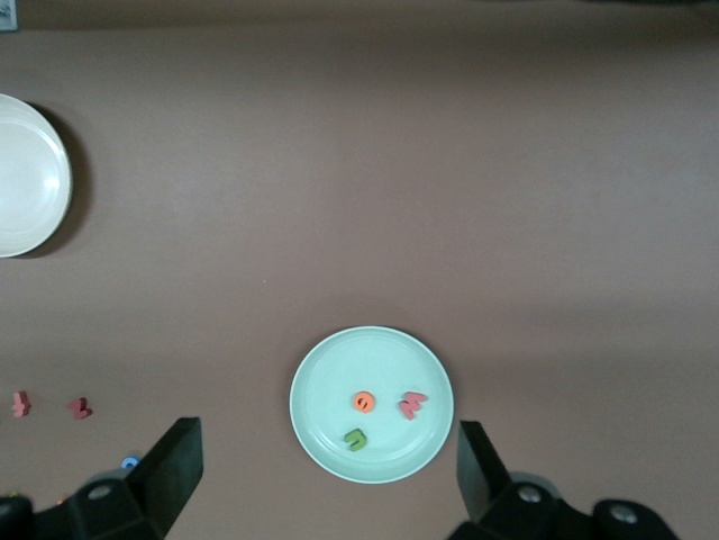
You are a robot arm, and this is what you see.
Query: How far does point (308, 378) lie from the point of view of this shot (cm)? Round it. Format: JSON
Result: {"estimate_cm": 54}
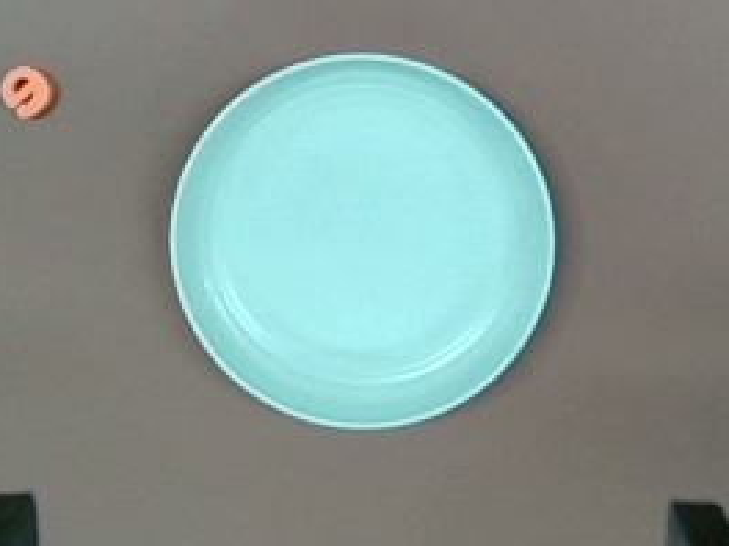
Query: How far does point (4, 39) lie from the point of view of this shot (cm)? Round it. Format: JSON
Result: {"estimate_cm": 57}
